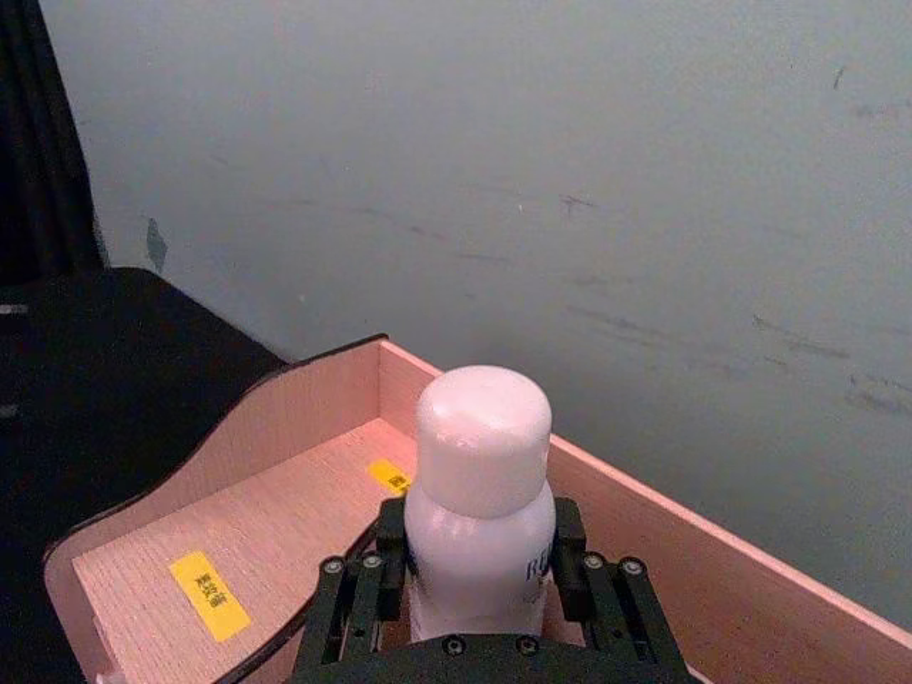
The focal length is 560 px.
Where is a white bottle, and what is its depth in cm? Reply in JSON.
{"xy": [479, 499], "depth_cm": 13.0}
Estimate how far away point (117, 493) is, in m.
0.40
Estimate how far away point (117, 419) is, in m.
0.47
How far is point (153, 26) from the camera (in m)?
0.56
